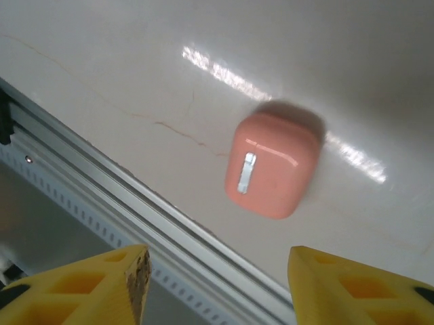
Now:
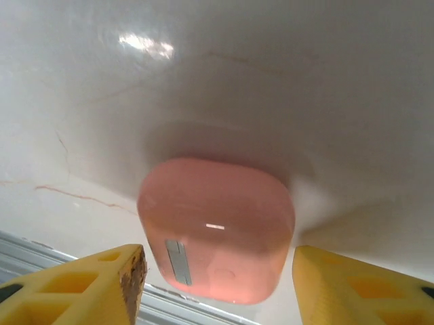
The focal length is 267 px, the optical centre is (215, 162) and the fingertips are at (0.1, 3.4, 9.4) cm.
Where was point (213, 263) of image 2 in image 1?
[267, 173]
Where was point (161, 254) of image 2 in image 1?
[235, 167]
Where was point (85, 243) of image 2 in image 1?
[163, 175]
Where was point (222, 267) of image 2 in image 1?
[272, 177]
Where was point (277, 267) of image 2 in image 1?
[303, 184]
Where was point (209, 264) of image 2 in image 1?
[264, 174]
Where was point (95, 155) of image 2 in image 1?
[209, 106]
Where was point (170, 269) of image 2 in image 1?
[236, 179]
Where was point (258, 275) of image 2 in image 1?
[290, 188]
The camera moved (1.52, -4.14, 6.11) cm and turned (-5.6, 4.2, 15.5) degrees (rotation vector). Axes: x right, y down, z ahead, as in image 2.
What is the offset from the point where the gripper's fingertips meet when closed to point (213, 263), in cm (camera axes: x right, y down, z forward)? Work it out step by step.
In image 1: (267, 173)
Lens distortion: small
With the camera's turn undone = (267, 173) rotated by (5.6, -4.2, -15.5) degrees = (245, 136)
Shift in y = 136 - 263 = -127 px
Pixels from centre = 136 - 162 = -26 px
Depth = (focal length * move down - pixels from centre * move ahead) / shift = (267 * (-4.14) - (-26) * 6.11) / (-127) = (-1105.38 - (-158.86)) / (-127) = -946.52 / (-127) = 7.5 cm
Right of the camera = (x - centre x) * depth / focal length = (213 - 215) * 7.5 / 267 = -0.1 cm
Down from the camera = (y - centre y) * depth / focal length = (263 - 162) * 7.5 / 267 = 2.8 cm
From the fingertips = (right, down, depth) - fingertips = (-0.1, 2.8, 7.5) - (0.1, 3.4, 9.4) = (-0.2, -0.6, -1.9) cm
Would the fingertips close on that exact spot? maybe
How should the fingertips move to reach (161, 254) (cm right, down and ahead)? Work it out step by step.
In image 1: (235, 167)
Lens distortion: small
With the camera's turn undone = (235, 167) rotated by (5.6, -4.2, -15.5) degrees = (213, 138)
Shift in y = 138 - 254 = -116 px
Pixels from centre = 138 - 162 = -24 px
Depth = (focal length * move down - pixels from centre * move ahead) / shift = (267 * (-4.14) - (-24) * 6.11) / (-116) = (-1105.38 - (-146.64)) / (-116) = -958.74 / (-116) = 8.3 cm
Right of the camera = (x - centre x) * depth / focal length = (161 - 215) * 8.3 / 267 = -1.7 cm
Down from the camera = (y - centre y) * depth / focal length = (254 - 162) * 8.3 / 267 = 2.9 cm
From the fingertips = (right, down, depth) - fingertips = (-1.7, 2.9, 8.3) - (0.1, 3.4, 9.4) = (-1.8, -0.5, -1.1) cm
Would the fingertips close on that exact spot? yes
